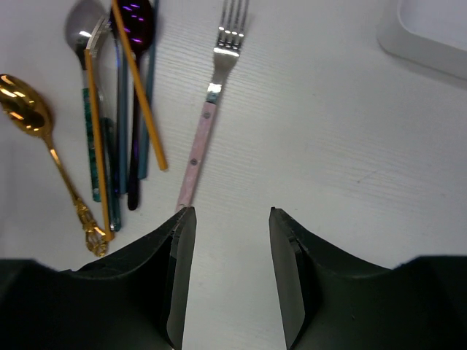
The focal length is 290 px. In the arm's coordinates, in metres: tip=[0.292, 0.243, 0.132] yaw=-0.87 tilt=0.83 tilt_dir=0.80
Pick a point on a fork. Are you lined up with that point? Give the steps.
Fork: at (230, 36)
Going straight down, the gripper lands at: (248, 191)
Gap right in the picture ≈ -0.015 m
Gap up in the picture ≈ 0.148 m
Picture right, in the arm's axes = (cos(yaw), sin(yaw)) = (cos(-0.87), sin(-0.87)) = (0.645, -0.764)
Picture up, in the arm's axes = (-sin(yaw), cos(yaw)) = (0.764, 0.645)
Move = gap right × picture right + gap up × picture up = -0.015 × (0.645, -0.764) + 0.148 × (0.764, 0.645) = (0.103, 0.107) m
New position = tip + move = (0.292, 0.243) + (0.103, 0.107) = (0.395, 0.350) m
Length of the move = √(0.103² + 0.107²) = 0.149 m
Lined up (within 0.02 m)? 0.149 ≥ 0.02, so no
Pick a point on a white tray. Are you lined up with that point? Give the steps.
White tray: at (420, 18)
Going straight down, the gripper lands at: (248, 191)
Gap right in the picture ≈ 0.153 m
Gap up in the picture ≈ 0.153 m
Picture right, in the arm's axes = (cos(yaw), sin(yaw)) = (cos(-0.87), sin(-0.87)) = (0.645, -0.764)
Picture up, in the arm's axes = (-sin(yaw), cos(yaw)) = (0.764, 0.645)
Move = gap right × picture right + gap up × picture up = 0.153 × (0.645, -0.764) + 0.153 × (0.764, 0.645) = (0.216, -0.018) m
New position = tip + move = (0.292, 0.243) + (0.216, -0.018) = (0.508, 0.225) m
Length of the move = √(0.216² + (-0.018)²) = 0.217 m
Lined up (within 0.02 m)? 0.217 ≥ 0.02, so no
